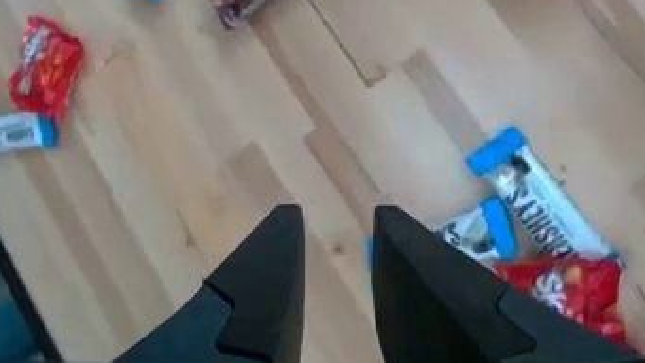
Looking across the image horizontally, which side of the gripper fingers is the red pack @ <53, 51> on? Answer in JSON.
Answer:
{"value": "left"}
Would the gripper's fingertips pass the red pack @ <53, 51> on a forward move of 0.7 meters? Answer in JSON.
Answer:
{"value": true}
